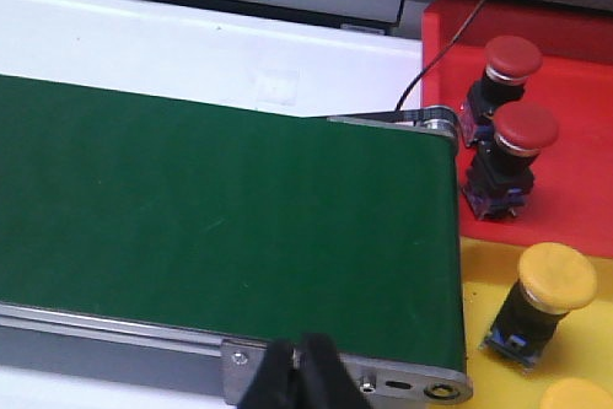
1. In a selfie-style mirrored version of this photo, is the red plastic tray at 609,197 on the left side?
Yes
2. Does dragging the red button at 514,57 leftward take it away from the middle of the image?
No
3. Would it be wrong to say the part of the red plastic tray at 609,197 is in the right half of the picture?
No
